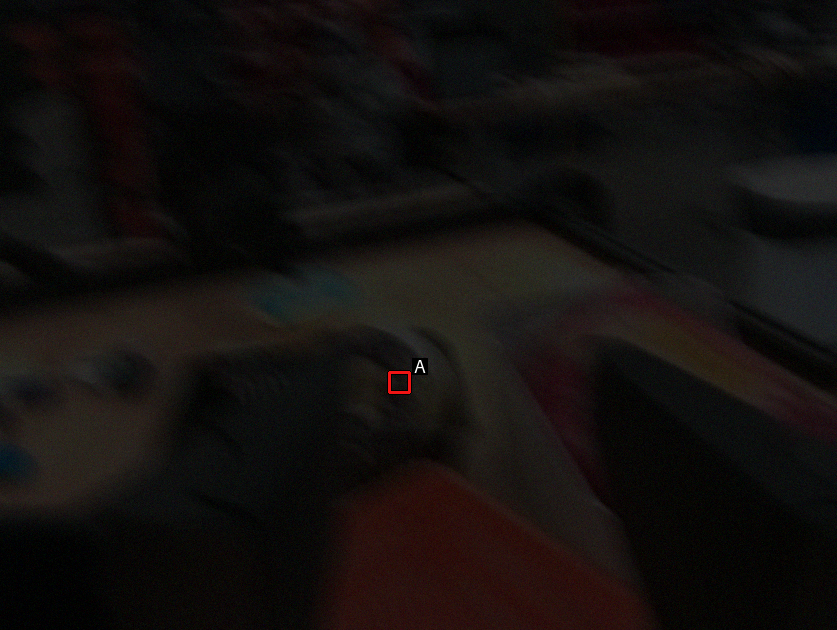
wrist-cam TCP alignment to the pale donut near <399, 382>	Left 1.1 cm, down 13.7 cm.
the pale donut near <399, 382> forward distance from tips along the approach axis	21.9 cm.
